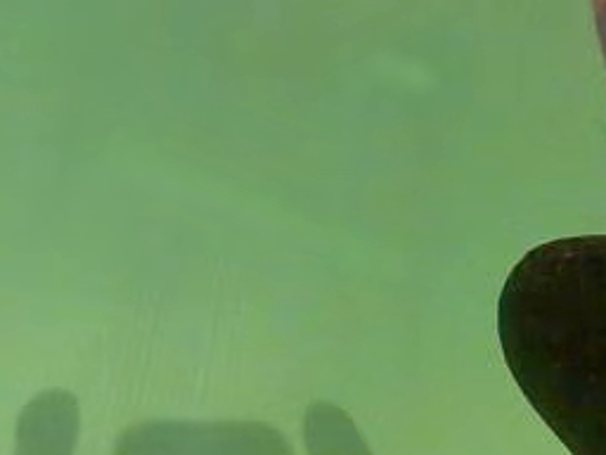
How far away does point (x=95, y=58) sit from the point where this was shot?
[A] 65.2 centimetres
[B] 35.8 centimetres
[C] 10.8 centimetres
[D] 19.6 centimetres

B

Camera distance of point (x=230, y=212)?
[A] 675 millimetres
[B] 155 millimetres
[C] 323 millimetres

C

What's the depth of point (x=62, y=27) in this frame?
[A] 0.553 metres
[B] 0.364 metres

B

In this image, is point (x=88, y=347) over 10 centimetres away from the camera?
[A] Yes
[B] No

A

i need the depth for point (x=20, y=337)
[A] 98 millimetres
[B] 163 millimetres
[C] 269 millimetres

C

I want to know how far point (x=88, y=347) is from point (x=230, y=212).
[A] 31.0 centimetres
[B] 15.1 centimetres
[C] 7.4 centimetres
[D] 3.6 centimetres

C

